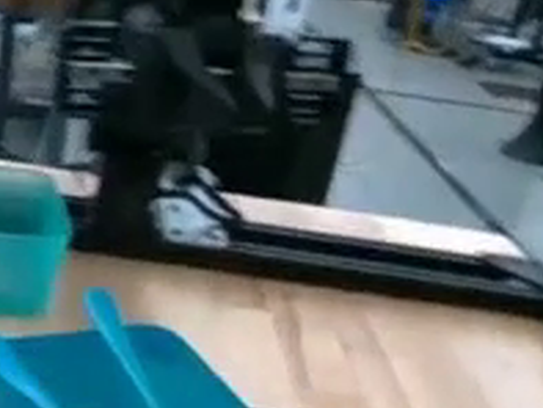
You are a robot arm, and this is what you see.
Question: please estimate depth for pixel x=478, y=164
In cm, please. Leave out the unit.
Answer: 449.8

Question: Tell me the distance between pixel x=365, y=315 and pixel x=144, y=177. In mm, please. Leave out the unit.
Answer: 208

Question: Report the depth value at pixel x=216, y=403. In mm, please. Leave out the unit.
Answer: 461

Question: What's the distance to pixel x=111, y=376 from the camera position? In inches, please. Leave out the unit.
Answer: 19.5

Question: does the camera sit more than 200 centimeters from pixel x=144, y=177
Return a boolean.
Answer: false

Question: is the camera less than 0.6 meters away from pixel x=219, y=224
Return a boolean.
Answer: false

